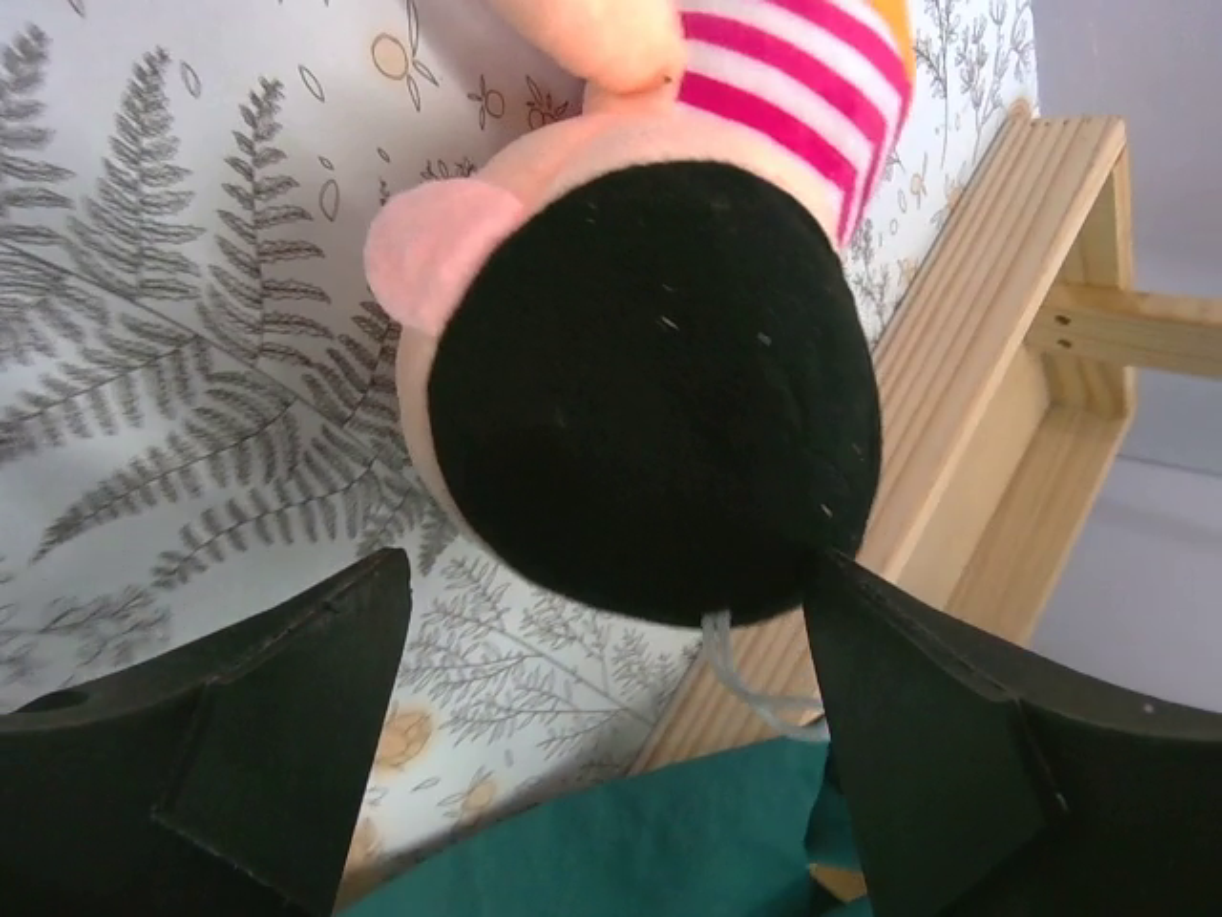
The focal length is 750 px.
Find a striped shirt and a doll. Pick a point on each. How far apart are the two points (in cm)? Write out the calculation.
Striped shirt: pixel (812, 75), depth ~ 14.6 cm
Doll: pixel (638, 392), depth ~ 12.1 cm
Gap across the image ~ 7.4 cm
Depth gap = 14.6 - 12.1 = 2.5 cm
Total distance = sqrt(gap across the image**2 + depth gap**2) = sqrt(7.4**2 + 2.5**2) = 7.8 cm
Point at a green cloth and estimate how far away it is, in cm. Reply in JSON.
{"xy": [707, 835], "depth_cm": 25.0}
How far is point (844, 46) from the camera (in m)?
0.148
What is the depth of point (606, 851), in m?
0.243
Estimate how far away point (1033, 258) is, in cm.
31.8
